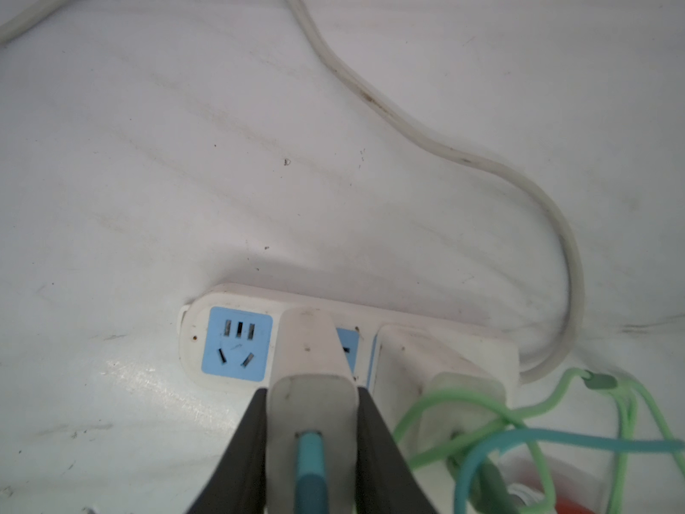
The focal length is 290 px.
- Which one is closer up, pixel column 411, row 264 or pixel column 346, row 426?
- Pixel column 346, row 426
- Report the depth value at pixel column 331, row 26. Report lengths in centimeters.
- 17.7 centimeters
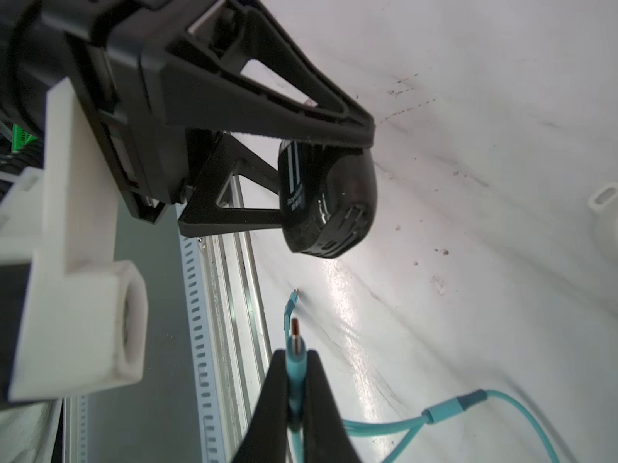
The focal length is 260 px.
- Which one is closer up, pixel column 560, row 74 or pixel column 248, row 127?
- Pixel column 248, row 127
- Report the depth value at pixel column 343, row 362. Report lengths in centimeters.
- 24.3 centimeters
